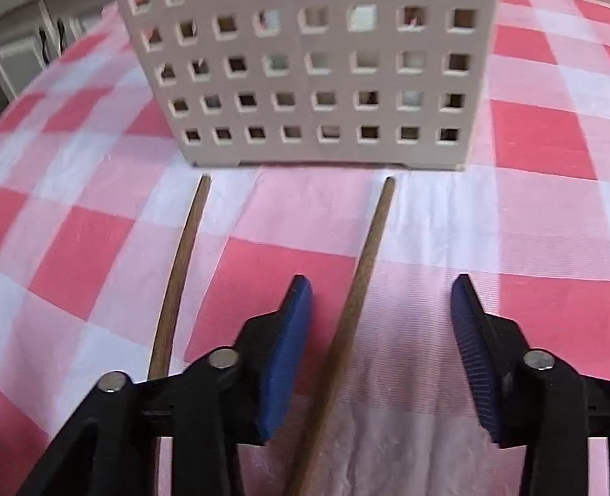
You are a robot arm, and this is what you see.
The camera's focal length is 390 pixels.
### What is the distance between the camera and pixel (455, 193), in centimetres? No need to be exact.
~16 centimetres

### Which is nearer in depth, pixel (293, 327) or pixel (236, 131)?
pixel (293, 327)

### Hey, which is nearer the camera, pixel (158, 357) or pixel (128, 258)?
pixel (158, 357)

### Find the distance between pixel (344, 41) and the camera. [centimetres] No need to be exact.
~12 centimetres

### Work out how far pixel (258, 434) is from the camera's viewpoint. [centimetres] No need to be exact.
~8 centimetres

### Let me check the distance from pixel (258, 434) to pixel (158, 357). [centimetres] No need to be exact.
~8 centimetres

